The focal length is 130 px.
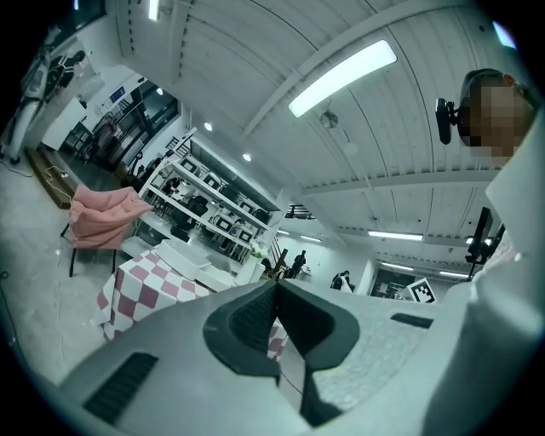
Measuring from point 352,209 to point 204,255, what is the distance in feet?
10.933

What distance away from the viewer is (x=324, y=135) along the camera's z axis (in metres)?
1.727

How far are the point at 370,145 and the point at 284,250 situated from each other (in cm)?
475.1

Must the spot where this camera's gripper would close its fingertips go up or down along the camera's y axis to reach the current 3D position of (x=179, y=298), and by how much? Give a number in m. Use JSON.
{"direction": "down", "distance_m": 0.245}

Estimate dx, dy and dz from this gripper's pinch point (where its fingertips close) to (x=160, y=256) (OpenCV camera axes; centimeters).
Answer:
(-60.6, 15.1, 41.9)

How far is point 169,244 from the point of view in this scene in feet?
1.975

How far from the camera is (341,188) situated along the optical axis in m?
2.413

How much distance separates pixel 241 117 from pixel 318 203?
2.914 m

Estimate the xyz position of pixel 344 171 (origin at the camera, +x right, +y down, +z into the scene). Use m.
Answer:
(1.303, -0.863, 2.149)

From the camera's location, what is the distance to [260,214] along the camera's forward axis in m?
2.332

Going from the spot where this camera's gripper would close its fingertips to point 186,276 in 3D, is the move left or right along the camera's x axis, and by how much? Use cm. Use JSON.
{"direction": "left", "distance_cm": 44.4}

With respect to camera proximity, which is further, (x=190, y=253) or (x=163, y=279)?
(x=190, y=253)

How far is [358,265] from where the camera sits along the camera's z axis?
414.5 centimetres

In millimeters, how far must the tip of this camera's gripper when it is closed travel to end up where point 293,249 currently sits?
6666

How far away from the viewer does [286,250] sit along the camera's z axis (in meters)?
5.437

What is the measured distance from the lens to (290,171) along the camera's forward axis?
2975mm

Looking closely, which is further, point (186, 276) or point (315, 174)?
point (315, 174)

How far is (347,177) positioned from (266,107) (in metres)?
1.870

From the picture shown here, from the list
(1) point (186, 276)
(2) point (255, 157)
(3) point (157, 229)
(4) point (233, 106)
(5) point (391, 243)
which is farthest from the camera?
(5) point (391, 243)

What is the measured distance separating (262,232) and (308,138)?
1939 mm

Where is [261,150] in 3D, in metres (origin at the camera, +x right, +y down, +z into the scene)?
(-0.280, -1.503, 2.655)

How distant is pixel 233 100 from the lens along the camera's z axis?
5.777 ft

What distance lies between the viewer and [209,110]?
6.480 ft

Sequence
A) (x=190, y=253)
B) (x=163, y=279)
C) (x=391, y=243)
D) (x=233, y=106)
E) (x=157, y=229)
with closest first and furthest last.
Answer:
1. (x=163, y=279)
2. (x=190, y=253)
3. (x=157, y=229)
4. (x=233, y=106)
5. (x=391, y=243)

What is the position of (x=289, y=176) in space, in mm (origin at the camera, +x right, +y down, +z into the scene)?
(382, -1016, 3070)

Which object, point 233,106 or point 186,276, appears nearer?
point 186,276

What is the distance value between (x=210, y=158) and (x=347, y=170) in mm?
2347
